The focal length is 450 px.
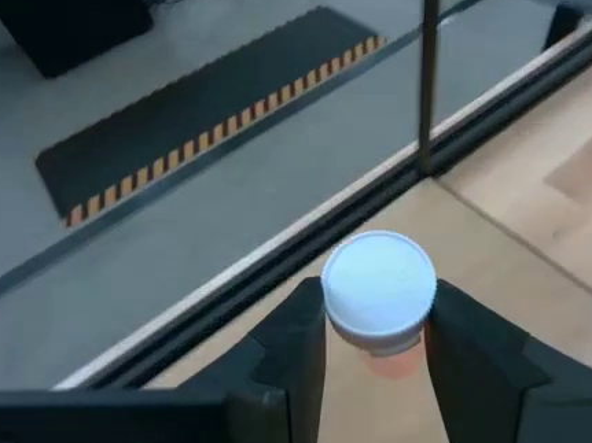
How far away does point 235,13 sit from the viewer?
2.126 m

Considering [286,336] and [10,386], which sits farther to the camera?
[10,386]

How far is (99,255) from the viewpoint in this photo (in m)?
1.373

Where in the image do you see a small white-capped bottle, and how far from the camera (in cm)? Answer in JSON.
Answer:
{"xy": [378, 295], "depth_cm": 9.2}

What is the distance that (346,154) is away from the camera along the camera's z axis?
1.421 m

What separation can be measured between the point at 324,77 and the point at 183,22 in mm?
895

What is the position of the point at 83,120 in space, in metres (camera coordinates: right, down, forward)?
(-0.832, -0.400, 1.820)

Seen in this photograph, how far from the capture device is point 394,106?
1516 mm

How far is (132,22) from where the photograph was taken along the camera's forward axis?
214.2cm

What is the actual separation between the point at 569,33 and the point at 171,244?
116.0 cm

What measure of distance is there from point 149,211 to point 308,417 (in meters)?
1.446

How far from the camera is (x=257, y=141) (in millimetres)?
1533

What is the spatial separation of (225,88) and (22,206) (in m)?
0.821

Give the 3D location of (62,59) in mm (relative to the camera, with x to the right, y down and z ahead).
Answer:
(-1029, -720, 2054)

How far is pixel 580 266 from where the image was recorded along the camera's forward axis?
26.2 cm

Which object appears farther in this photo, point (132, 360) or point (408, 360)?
point (132, 360)

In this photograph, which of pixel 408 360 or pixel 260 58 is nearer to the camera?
pixel 408 360

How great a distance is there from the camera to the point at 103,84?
1.949 metres
